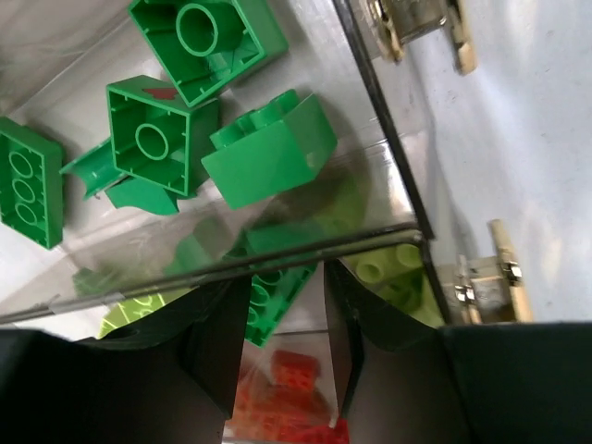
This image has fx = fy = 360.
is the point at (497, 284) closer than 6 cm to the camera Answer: nope
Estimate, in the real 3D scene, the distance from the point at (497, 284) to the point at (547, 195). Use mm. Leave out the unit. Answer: 40
